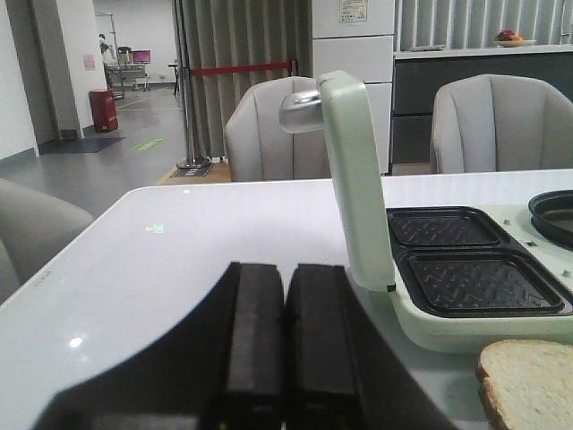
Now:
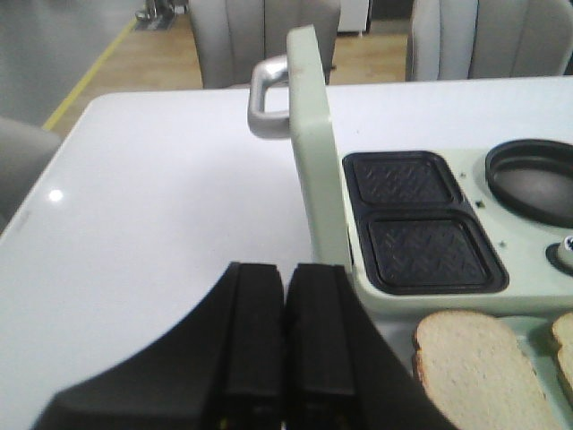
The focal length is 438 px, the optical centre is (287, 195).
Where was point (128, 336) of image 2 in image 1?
hidden
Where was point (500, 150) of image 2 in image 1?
[545, 199]
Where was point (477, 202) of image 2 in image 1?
[528, 243]
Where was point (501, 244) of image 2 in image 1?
[564, 274]
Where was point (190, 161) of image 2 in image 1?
[217, 232]
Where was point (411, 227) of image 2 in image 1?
[457, 264]
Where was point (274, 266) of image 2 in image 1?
on the gripper
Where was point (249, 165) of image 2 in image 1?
[277, 234]
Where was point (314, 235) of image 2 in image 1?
[350, 224]
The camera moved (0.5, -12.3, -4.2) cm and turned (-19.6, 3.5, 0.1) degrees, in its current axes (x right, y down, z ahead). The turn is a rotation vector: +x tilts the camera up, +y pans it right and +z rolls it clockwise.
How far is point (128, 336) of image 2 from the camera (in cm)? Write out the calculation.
Same point in image 1: hidden, so can't triangulate
Depth ≈ 46.0 cm
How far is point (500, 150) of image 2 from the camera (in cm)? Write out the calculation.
Same point in image 1: (545, 199)
Lens distortion: small
Corrected for the turn = (545, 199) rotated by (19.6, -3.5, -0.1) degrees = (523, 46)
Parallax in y = 46 - 150 = -104 px
Pixels from centre = 46 - 195 = -149 px
Depth = (focal length * move down - pixels from centre * move ahead) / parallax = (438 * (-12.3) - (-149) * (-4.2)) / (-104) = (-5387.4 - 625.8) / (-104) = -6013.2 / (-104) = 57.8 cm
